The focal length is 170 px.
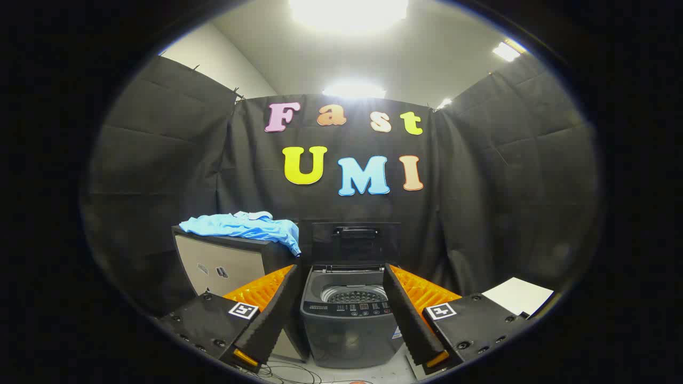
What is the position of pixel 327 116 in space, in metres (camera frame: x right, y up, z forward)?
(-0.149, 0.769, 1.248)

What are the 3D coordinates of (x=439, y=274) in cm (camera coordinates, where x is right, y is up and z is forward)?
(72.0, -66.7, 108.9)

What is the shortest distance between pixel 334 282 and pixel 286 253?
0.282 m

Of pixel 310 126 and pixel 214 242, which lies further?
pixel 310 126

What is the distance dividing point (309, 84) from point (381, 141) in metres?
2.094

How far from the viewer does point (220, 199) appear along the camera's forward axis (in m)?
0.967

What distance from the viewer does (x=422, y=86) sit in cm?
205.5

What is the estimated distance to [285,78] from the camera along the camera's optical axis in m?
1.975

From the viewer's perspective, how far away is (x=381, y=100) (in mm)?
1303

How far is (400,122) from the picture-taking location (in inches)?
50.44

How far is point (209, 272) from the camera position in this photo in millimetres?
364

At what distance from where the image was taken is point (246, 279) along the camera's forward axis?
36.8 cm

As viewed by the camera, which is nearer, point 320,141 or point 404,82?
point 320,141

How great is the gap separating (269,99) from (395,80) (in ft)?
6.678

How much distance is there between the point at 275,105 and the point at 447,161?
1.488m

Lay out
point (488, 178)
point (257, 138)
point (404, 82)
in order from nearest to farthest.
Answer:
1. point (488, 178)
2. point (257, 138)
3. point (404, 82)

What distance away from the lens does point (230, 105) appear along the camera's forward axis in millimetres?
1017

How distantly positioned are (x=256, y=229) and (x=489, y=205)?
3.758ft

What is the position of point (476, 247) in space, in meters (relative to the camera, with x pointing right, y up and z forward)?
(0.797, -0.337, 0.805)

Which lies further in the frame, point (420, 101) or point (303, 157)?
point (420, 101)

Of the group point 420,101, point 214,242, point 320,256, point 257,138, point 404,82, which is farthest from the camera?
point 420,101

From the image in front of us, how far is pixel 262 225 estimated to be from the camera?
0.454 m

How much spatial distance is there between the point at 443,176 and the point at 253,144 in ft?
4.751
